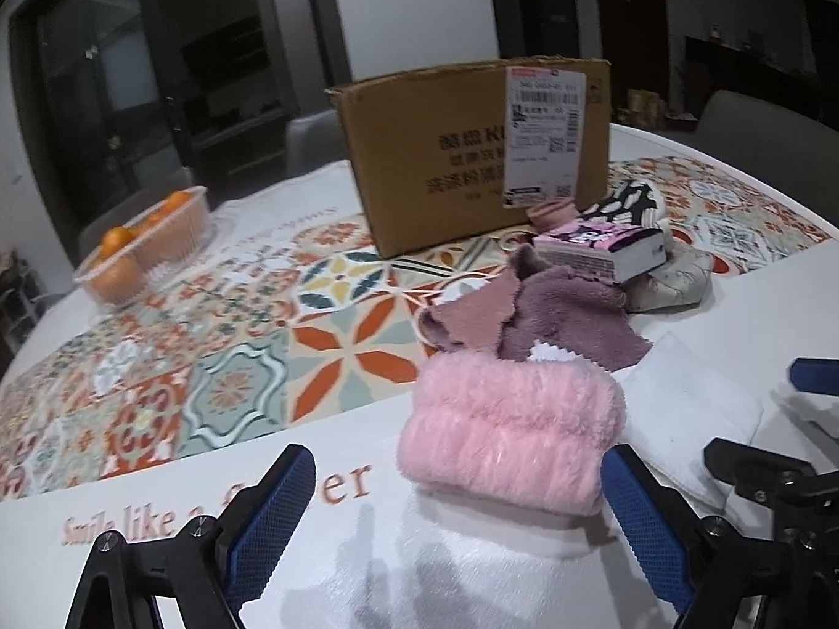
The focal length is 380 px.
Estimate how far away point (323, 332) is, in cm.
25.9
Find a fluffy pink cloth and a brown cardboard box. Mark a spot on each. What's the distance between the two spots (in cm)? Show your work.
Fluffy pink cloth: at (515, 432), depth ≈ 12.5 cm
Brown cardboard box: at (416, 129), depth ≈ 24.8 cm
Gap across the image ≈ 19.6 cm
Depth gap = 24.8 - 12.5 = 12.3 cm
Total distance = sqrt(gap across the image^2 + depth gap^2) = sqrt(19.6^2 + 12.3^2) = 23.1 cm
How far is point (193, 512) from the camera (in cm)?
16.0
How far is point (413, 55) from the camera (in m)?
1.13
